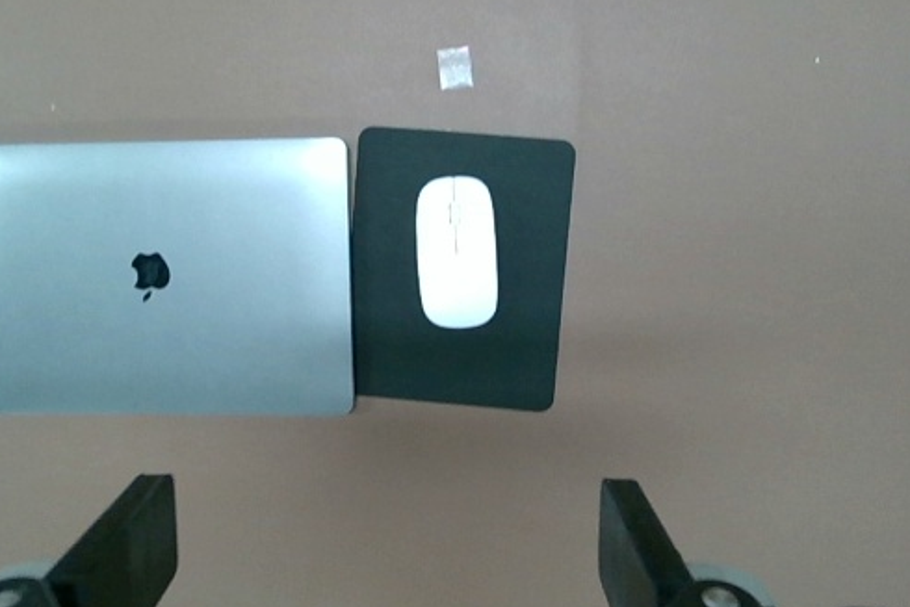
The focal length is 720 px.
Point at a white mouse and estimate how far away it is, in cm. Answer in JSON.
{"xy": [455, 214], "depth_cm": 53.9}
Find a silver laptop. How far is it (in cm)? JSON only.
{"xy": [155, 275], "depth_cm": 54.6}
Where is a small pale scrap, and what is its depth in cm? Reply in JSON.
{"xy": [455, 71], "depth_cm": 53.5}
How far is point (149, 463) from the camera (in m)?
0.570
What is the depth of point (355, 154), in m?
0.543
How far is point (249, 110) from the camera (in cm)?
54.6
